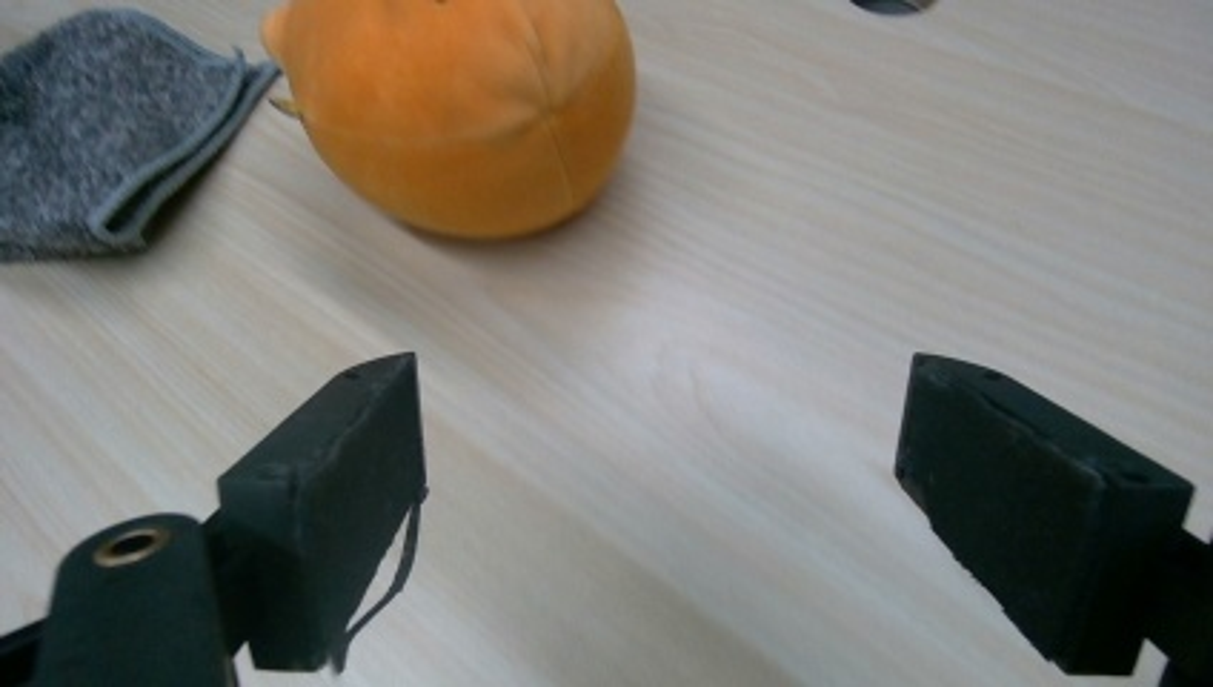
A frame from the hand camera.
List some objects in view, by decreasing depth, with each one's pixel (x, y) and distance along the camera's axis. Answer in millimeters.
gray cloth: [107, 113], 278 mm
orange plush toy: [459, 118], 193 mm

